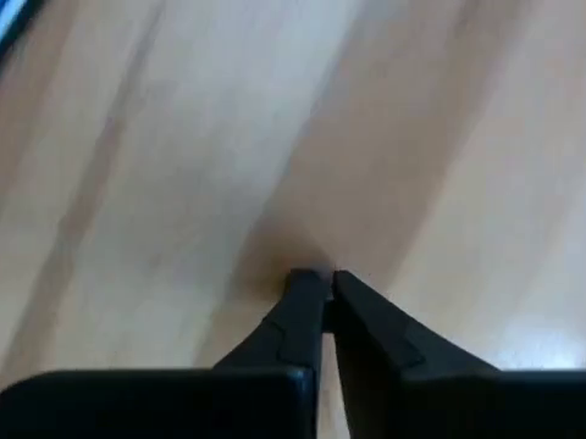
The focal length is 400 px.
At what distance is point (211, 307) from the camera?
0.361 ft

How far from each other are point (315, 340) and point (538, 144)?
101 mm

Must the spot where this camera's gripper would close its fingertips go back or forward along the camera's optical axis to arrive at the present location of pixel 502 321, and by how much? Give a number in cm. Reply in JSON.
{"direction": "forward", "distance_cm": 2.2}

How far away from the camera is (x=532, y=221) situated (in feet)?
0.41

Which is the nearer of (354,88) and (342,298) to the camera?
(342,298)

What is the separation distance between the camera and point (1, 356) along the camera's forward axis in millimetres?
101

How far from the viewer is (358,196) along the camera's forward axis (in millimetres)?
113

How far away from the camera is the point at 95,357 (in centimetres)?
10.6

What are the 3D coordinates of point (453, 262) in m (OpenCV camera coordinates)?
(0.050, 0.013, 0.123)

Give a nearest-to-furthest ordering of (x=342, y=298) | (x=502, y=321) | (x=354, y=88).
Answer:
(x=342, y=298)
(x=354, y=88)
(x=502, y=321)

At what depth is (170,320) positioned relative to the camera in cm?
10.8

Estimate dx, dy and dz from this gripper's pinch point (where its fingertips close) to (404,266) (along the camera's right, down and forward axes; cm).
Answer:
(2.4, -0.4, 1.1)

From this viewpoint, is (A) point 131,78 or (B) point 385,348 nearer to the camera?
(B) point 385,348

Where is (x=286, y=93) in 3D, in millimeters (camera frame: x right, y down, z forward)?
(-2, -33, 104)

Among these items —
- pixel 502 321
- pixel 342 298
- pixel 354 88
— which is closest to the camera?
pixel 342 298

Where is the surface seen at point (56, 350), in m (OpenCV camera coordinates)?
(-0.063, 0.035, 0.104)

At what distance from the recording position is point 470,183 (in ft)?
0.39

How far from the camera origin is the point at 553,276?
132 mm

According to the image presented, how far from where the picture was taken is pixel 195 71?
98 mm

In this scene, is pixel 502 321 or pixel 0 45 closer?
pixel 0 45

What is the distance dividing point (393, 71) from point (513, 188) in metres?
0.05

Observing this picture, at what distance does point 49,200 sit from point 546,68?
0.471ft

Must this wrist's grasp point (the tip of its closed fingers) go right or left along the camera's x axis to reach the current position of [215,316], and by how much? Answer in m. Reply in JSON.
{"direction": "left", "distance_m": 0.032}

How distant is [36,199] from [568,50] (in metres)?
0.15

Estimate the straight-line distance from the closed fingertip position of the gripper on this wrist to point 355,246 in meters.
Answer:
0.01

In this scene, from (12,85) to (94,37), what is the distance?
22mm

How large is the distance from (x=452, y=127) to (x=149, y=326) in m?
0.10
